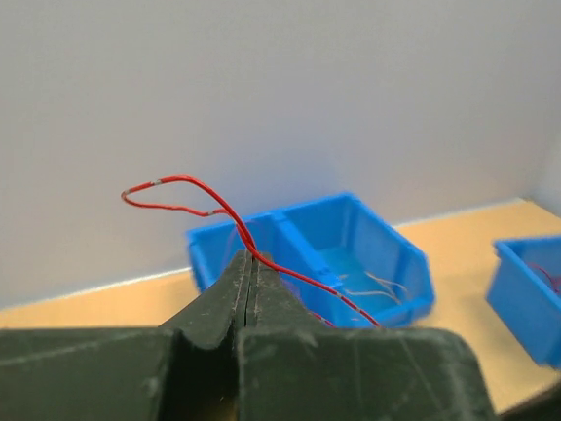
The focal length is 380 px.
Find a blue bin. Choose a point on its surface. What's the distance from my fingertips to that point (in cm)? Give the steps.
Where the fingertips would meet: at (254, 258), depth ~ 14.9 cm
Blue bin: at (541, 316), depth ~ 49.6 cm
Ahead = object depth - fingertip depth = 49.6 - 14.9 = 34.7 cm
Right of the fingertips ~ 36.3 cm
Down from the fingertips ~ 11.4 cm
Distance = sqrt(ahead**2 + right**2 + down**2) = sqrt(34.7**2 + 36.3**2 + 11.4**2) = 51.5 cm
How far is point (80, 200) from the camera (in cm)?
56.4
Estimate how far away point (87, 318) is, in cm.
59.9
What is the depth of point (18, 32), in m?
0.435
